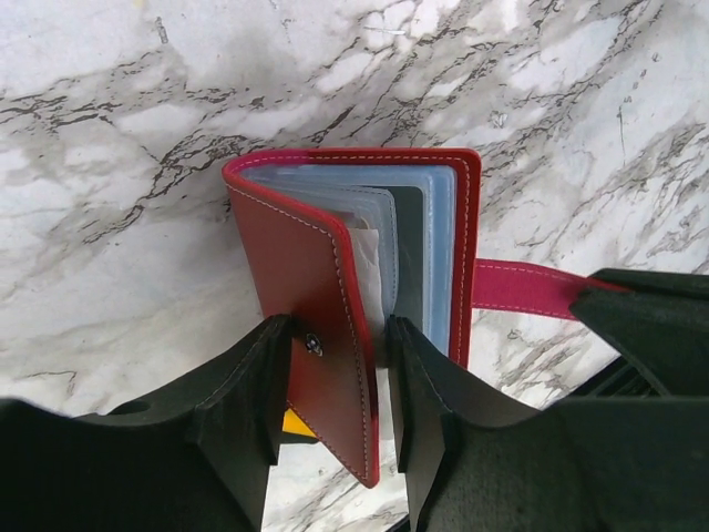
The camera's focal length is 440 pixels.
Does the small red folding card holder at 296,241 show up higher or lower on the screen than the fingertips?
The small red folding card holder at 296,241 is higher in the picture.
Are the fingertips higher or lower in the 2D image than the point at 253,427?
The fingertips are higher in the 2D image.
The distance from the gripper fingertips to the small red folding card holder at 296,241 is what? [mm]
I'd put it at 42 millimetres.
